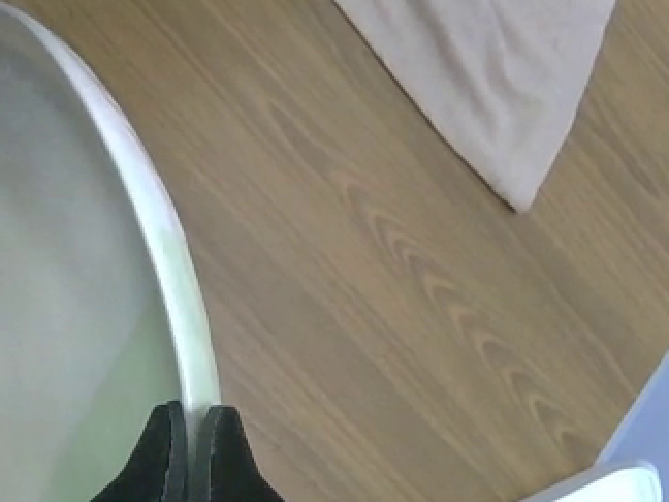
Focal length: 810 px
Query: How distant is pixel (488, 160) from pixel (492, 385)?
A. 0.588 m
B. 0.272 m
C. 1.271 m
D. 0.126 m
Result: D
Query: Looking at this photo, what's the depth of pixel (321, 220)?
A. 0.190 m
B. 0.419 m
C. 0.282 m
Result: B
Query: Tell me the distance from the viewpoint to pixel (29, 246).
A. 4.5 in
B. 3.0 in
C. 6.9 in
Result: C
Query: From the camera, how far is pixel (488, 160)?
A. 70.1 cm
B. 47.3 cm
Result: B
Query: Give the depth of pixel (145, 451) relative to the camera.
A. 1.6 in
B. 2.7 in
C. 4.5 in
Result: C
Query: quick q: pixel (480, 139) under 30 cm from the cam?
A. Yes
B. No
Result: B
